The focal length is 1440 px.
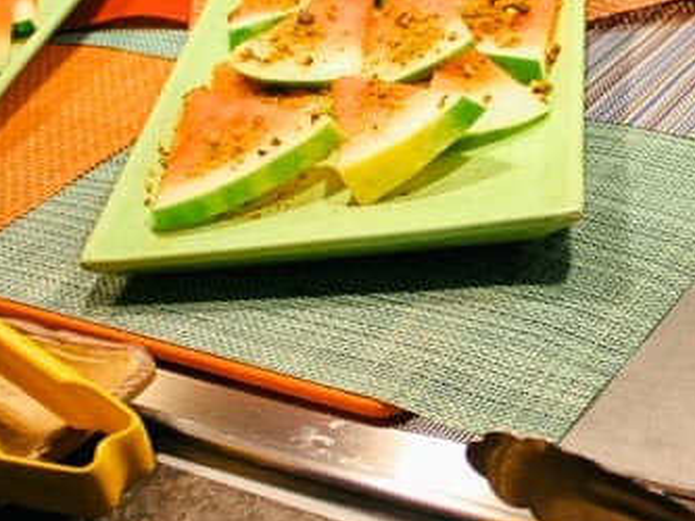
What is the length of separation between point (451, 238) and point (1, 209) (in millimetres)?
411

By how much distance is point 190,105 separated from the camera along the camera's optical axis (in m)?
1.18

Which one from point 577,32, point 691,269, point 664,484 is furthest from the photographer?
point 577,32

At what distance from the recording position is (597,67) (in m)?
1.28

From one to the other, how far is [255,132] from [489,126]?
0.18 m

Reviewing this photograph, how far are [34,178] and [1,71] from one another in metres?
0.14

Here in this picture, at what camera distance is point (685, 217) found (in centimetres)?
104

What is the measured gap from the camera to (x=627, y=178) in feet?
3.60

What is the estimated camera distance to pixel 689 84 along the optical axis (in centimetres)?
121

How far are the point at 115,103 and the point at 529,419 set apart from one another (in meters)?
0.62

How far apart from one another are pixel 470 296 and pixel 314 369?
12cm

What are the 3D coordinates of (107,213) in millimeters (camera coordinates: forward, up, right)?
(1096, 36, -173)

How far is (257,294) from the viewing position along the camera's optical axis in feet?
3.40

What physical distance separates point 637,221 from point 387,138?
193mm

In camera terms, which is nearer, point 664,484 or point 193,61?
point 664,484

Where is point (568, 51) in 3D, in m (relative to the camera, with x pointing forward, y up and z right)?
(1.16, 0.17, 0.18)

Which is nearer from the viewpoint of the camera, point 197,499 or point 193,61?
point 197,499

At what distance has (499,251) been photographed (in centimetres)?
103

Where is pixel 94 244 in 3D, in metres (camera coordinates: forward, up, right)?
(1.06, 0.01, -0.18)

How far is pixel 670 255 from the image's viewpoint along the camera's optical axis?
1.00 meters

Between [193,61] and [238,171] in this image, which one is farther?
[193,61]

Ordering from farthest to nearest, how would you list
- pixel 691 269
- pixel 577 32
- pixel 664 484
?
pixel 577 32 → pixel 691 269 → pixel 664 484

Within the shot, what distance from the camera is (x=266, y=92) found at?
1187 millimetres
